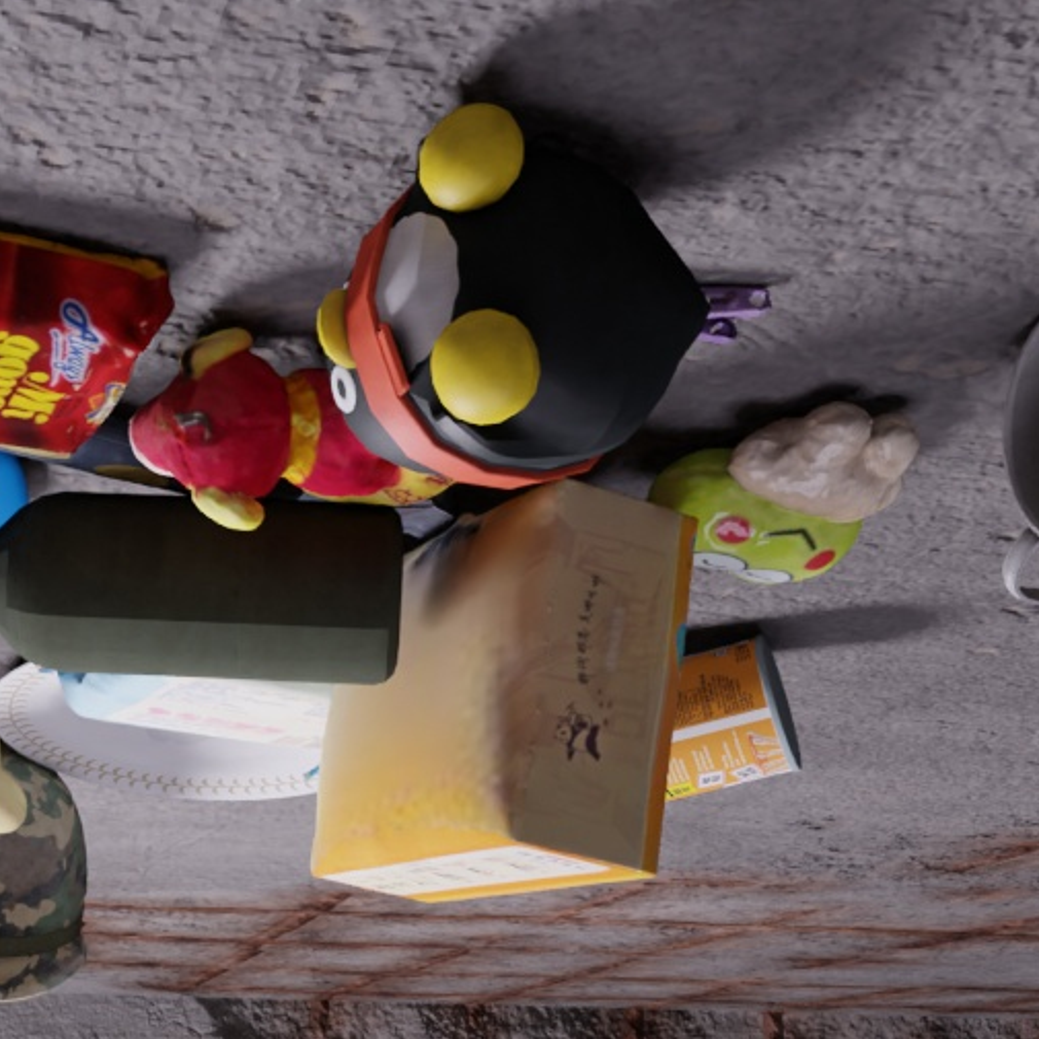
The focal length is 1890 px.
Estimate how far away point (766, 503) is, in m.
0.722
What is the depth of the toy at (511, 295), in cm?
55.6
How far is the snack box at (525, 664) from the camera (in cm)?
78.5
